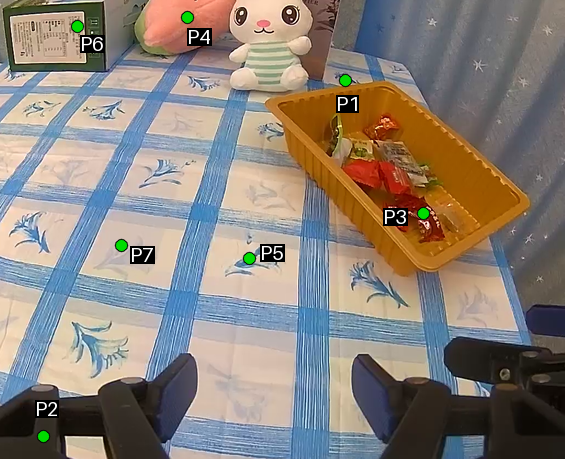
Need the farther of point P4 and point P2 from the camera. Point P4.
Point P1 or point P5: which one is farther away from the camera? Point P1.
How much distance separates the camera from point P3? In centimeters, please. ~44.8 centimeters.
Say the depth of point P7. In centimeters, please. ~37.7 centimeters.
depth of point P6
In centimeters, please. ~54.0 centimeters.
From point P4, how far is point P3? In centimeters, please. ~48.2 centimeters.
